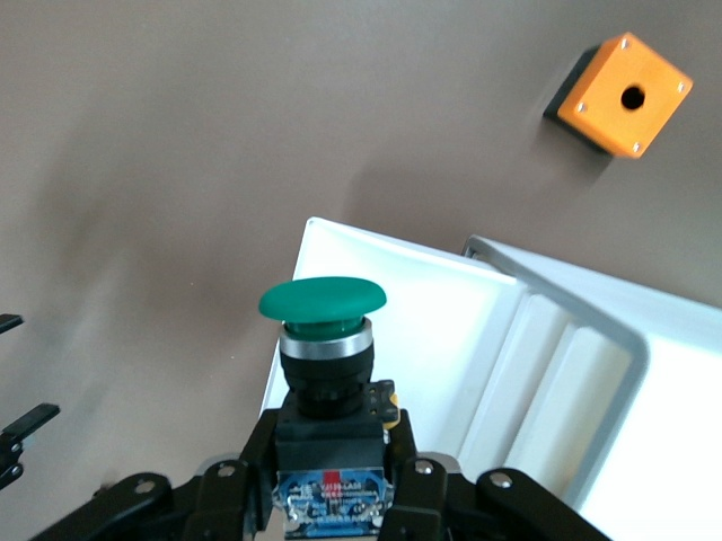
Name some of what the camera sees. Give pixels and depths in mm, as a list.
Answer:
- drawer (440, 339): 414 mm
- green cap (324, 298): 132 mm

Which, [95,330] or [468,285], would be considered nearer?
[468,285]

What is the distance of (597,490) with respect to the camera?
21.8cm

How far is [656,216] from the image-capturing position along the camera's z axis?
467 millimetres

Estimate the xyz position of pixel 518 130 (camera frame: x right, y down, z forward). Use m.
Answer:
(0.155, -0.142, 0.435)

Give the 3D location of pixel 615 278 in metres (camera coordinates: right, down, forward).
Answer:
(0.278, 0.007, 0.479)

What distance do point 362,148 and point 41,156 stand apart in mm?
318

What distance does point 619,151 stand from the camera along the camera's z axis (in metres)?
0.392

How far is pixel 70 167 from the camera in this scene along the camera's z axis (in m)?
0.431

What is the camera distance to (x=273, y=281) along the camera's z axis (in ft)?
1.551

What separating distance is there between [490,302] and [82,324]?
0.436 meters

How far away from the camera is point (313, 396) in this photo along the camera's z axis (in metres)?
0.132

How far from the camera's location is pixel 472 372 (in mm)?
425

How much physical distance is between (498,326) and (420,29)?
288 mm

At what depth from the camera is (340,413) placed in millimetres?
134

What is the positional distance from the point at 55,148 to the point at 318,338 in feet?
1.441

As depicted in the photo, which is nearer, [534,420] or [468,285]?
[534,420]

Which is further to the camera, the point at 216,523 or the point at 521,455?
the point at 521,455
